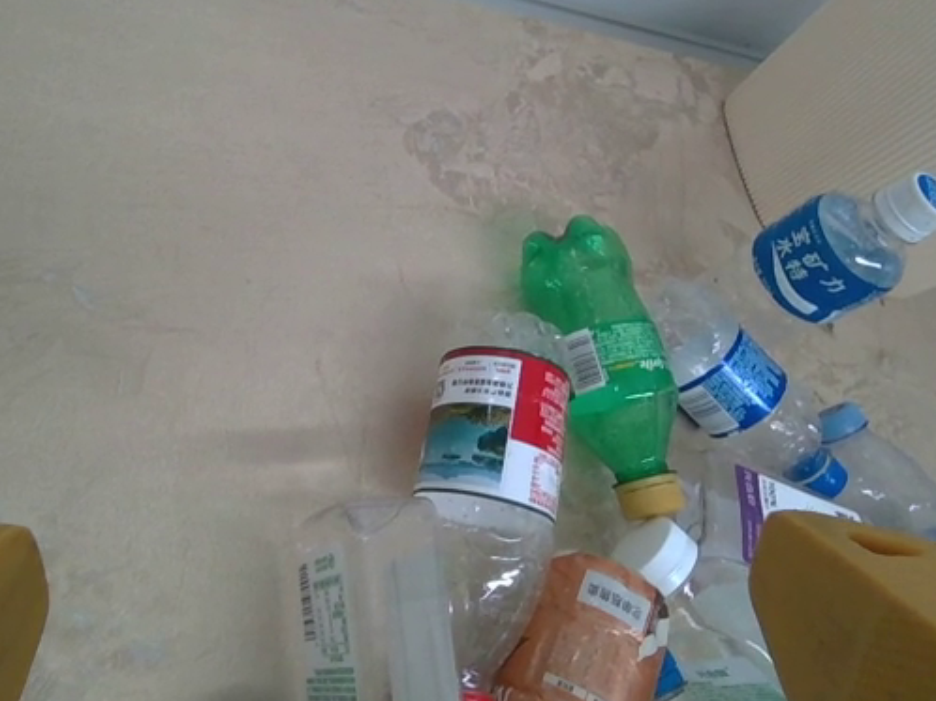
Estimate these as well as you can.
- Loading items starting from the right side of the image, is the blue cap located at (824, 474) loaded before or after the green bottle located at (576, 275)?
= before
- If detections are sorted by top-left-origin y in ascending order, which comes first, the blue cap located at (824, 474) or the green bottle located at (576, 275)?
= the green bottle
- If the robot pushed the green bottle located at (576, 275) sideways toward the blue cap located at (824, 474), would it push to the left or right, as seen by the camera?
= right
